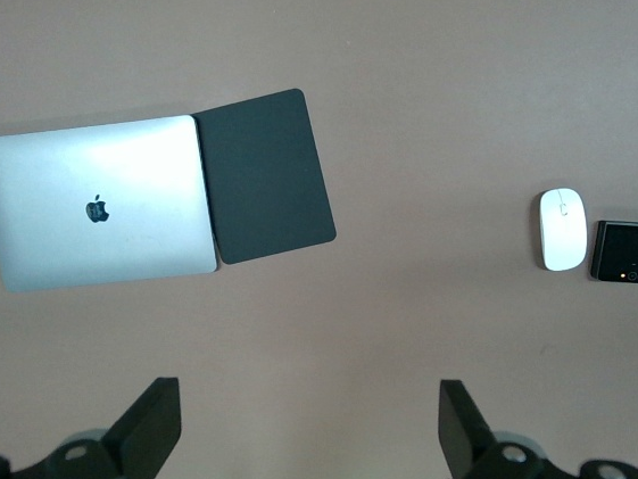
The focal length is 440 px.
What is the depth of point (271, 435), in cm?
65.6
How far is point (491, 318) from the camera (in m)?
0.628
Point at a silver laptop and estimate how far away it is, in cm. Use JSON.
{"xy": [91, 205], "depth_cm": 58.8}
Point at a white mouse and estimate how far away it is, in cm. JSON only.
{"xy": [562, 205], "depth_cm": 58.4}
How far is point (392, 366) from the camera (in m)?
0.639
